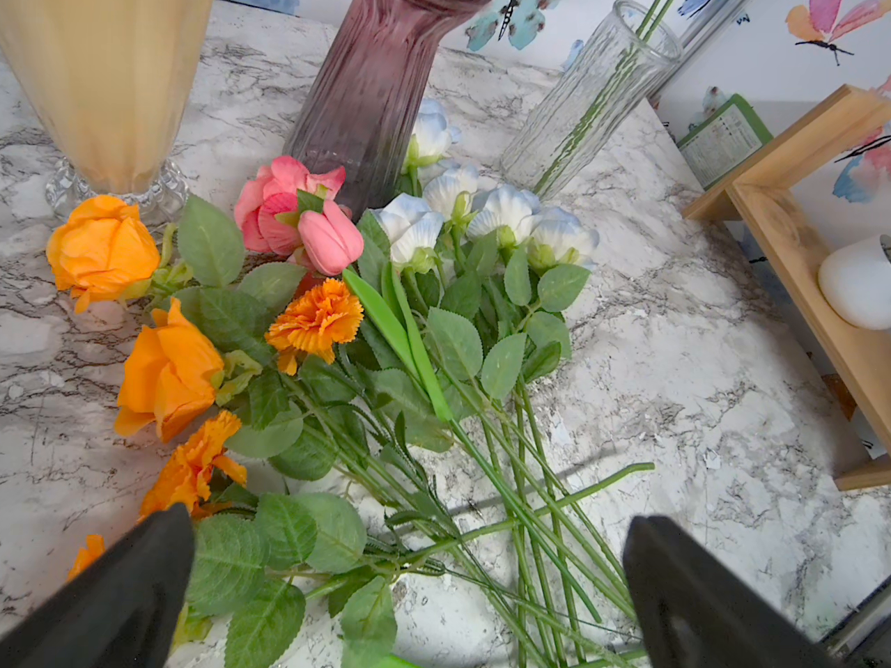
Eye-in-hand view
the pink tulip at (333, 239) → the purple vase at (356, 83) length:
0.106 meters
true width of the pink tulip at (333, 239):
0.034 meters
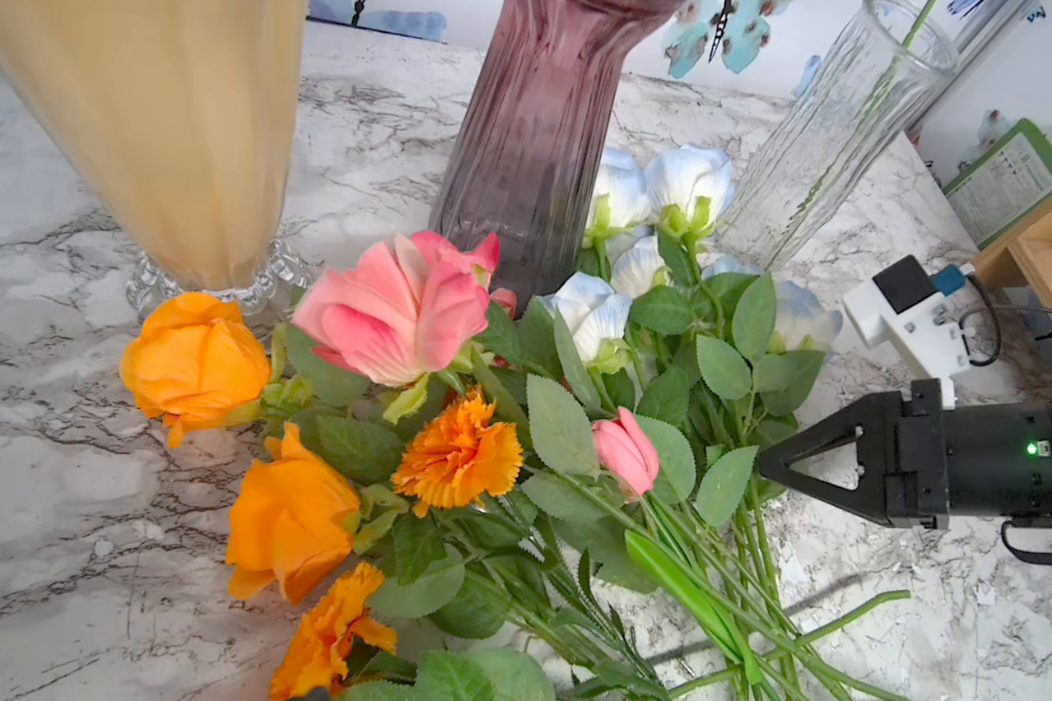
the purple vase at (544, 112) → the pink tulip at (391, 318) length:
0.127 meters
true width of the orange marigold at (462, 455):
0.052 meters
